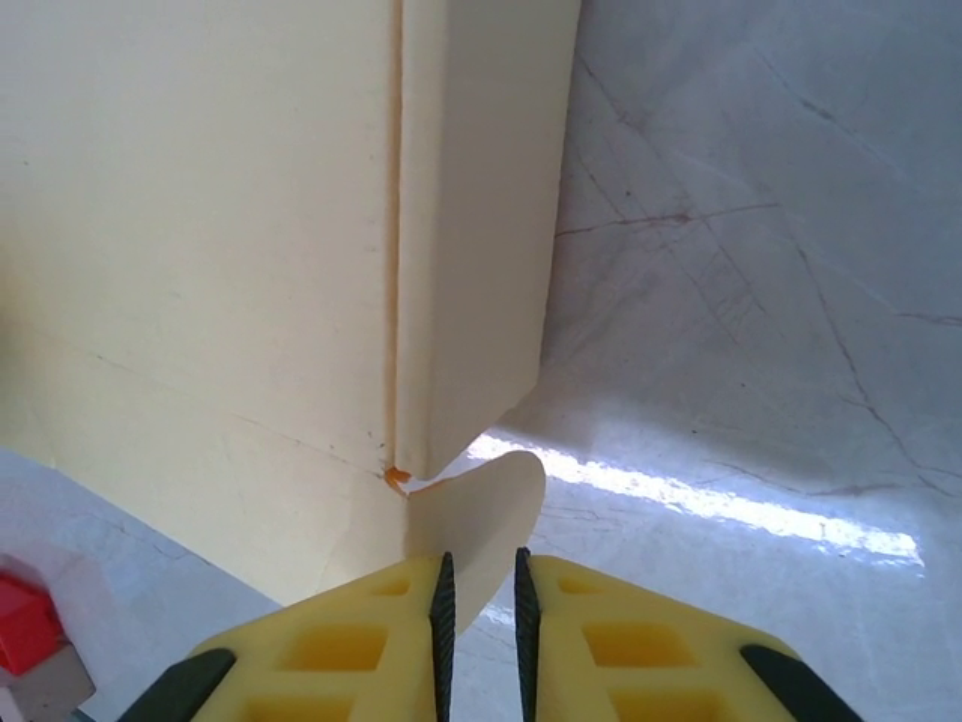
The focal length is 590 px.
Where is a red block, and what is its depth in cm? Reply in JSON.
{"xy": [32, 630], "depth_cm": 28.4}
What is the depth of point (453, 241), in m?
0.079
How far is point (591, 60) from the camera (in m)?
0.097
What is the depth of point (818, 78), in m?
0.083
